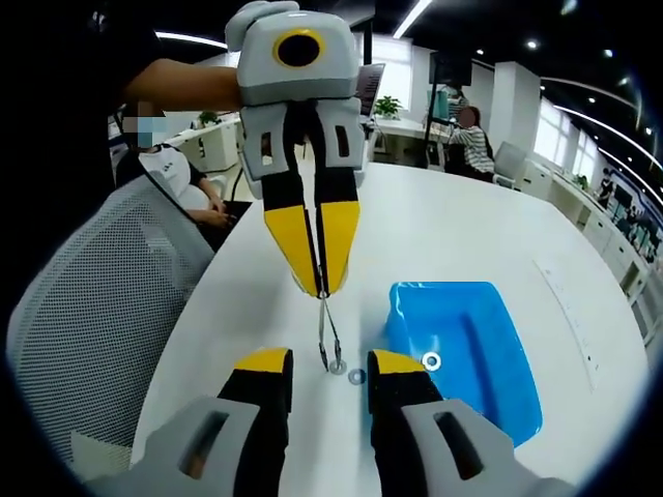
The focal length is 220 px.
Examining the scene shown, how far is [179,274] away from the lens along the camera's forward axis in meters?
0.243

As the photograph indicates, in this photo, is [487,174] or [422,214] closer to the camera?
[422,214]

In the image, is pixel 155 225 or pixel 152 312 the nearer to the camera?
pixel 152 312

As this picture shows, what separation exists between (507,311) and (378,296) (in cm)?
14.7

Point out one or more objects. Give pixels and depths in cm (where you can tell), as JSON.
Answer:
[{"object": "thin metal tweezers", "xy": [322, 349]}, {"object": "shallow blue plastic container", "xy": [487, 353], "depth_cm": 16.8}, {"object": "grey mesh chair", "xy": [94, 331]}]

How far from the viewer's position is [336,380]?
169 millimetres

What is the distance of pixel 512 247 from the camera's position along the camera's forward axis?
1.082ft

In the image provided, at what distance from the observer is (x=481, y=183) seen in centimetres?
61.8

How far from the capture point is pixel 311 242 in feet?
0.351

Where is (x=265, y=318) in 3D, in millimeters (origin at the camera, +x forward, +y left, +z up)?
(218, 71, -69)

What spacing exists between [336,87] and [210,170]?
3.626 metres

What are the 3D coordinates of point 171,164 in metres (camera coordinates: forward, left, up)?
(0.676, 0.678, 0.374)

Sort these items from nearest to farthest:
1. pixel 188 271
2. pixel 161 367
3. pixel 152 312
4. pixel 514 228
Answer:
pixel 161 367 < pixel 152 312 < pixel 188 271 < pixel 514 228

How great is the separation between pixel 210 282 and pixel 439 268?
1.022 feet

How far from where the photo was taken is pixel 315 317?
0.728ft

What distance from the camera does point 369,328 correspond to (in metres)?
0.212

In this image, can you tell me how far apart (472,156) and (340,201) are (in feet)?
6.859

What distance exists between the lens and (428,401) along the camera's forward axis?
0.060 m
